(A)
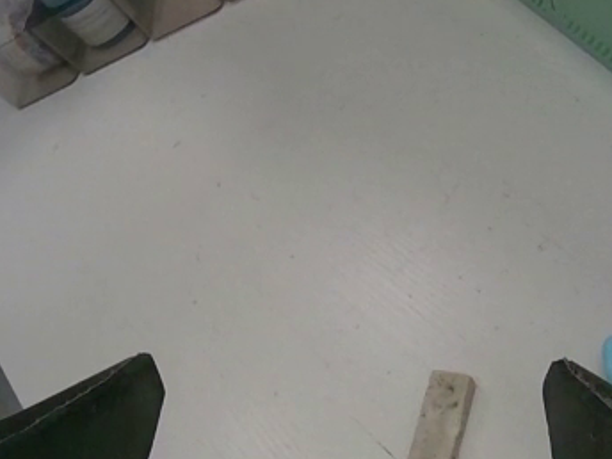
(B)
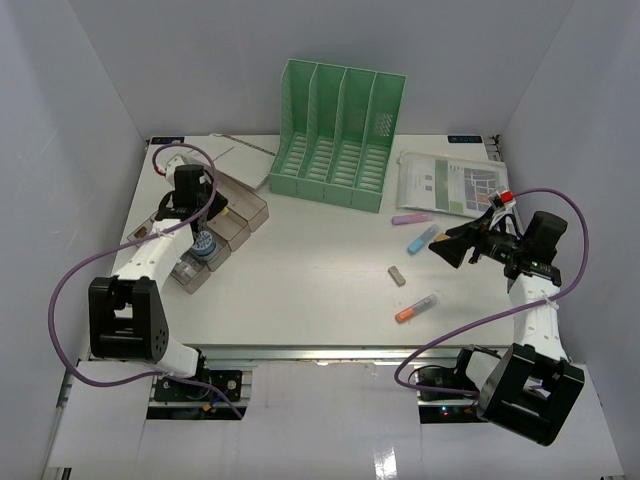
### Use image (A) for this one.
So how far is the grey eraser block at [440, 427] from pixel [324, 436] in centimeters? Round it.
7 centimetres

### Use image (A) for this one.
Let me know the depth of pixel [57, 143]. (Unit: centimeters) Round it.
63 centimetres

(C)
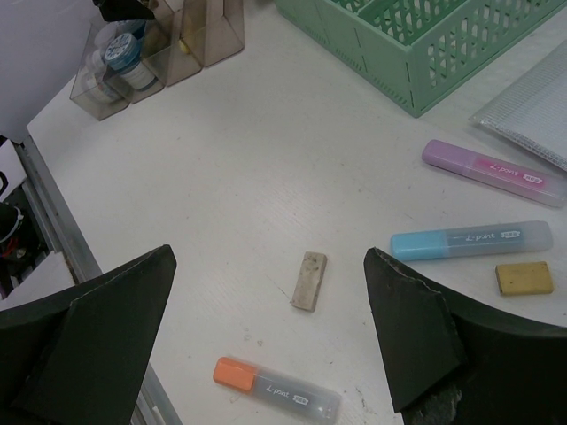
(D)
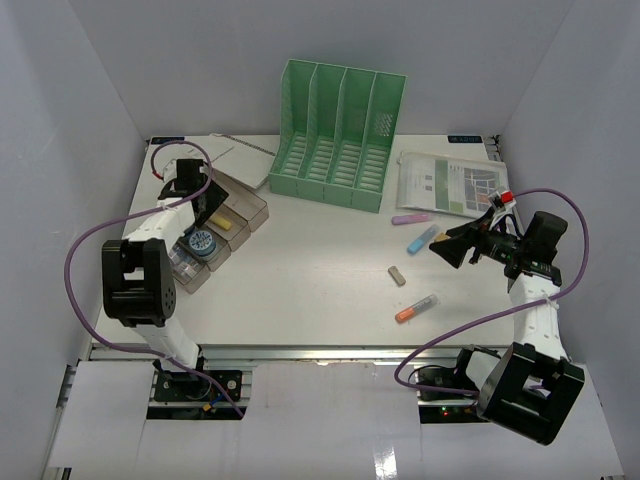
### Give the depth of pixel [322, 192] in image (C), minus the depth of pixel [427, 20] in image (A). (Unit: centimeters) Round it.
-10 centimetres

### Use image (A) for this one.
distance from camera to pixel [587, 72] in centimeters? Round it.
39 centimetres

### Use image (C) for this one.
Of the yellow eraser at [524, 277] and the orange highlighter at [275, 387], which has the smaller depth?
the yellow eraser

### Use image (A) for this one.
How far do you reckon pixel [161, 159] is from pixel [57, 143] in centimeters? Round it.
13 centimetres

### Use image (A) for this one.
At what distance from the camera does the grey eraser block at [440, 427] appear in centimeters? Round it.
31 centimetres

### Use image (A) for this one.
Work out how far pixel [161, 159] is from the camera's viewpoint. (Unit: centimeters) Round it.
54 centimetres

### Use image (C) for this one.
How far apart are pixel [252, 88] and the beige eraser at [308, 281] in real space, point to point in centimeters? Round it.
31 centimetres

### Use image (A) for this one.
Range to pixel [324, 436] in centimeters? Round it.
35 centimetres

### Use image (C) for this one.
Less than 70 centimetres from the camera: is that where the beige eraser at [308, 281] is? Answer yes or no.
yes

